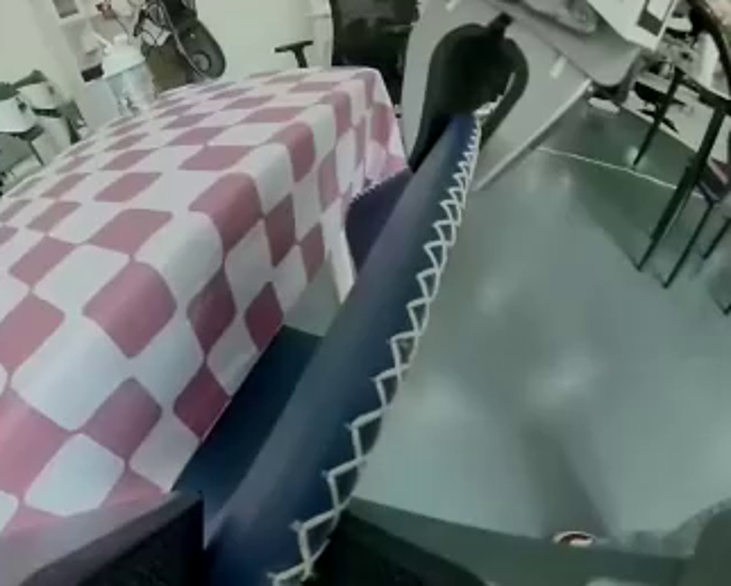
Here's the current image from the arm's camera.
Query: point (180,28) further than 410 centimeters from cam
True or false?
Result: False
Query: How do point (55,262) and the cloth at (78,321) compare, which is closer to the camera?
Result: The cloth at (78,321)
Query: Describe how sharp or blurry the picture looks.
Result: The picture is rather soft and slightly blurry, especially in the background.
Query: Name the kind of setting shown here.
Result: An indoor room, like a lab or workspace
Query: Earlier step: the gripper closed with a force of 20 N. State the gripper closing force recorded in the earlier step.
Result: 20 N
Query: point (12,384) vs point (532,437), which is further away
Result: Point (532,437)
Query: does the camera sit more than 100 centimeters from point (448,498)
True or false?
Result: False
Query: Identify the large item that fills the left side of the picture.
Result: It is a table covered with a red and white checkered tablecloth.
